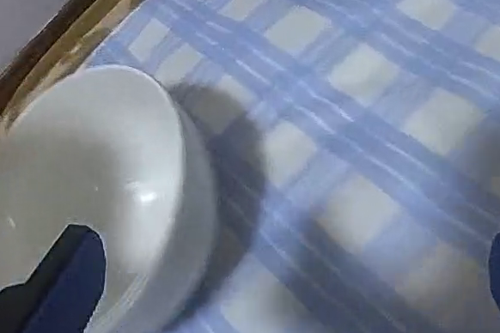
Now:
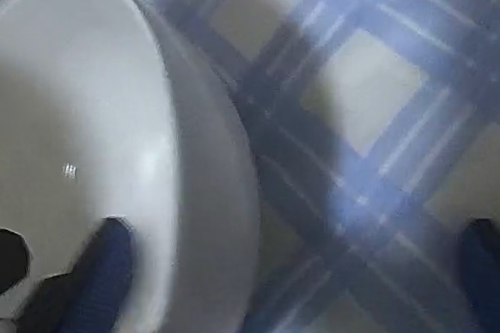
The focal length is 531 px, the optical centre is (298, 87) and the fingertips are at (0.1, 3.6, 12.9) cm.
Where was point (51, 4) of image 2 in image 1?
[100, 85]
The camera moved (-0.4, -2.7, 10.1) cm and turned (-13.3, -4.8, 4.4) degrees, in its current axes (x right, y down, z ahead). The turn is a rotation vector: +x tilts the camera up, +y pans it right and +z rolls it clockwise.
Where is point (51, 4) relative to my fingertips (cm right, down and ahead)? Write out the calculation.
Same point in image 1: (100, 85)
Lens distortion: too large to triangulate
Depth by eye ~ 13.8 cm
Right of the camera ~ -7.0 cm
Down from the camera ~ -2.3 cm
From the fingertips = (right, down, depth) - fingertips = (-7.0, -2.3, 13.8) - (0.1, 3.6, 12.9) = (-7.1, -5.9, 0.9) cm
Between the fingers? no
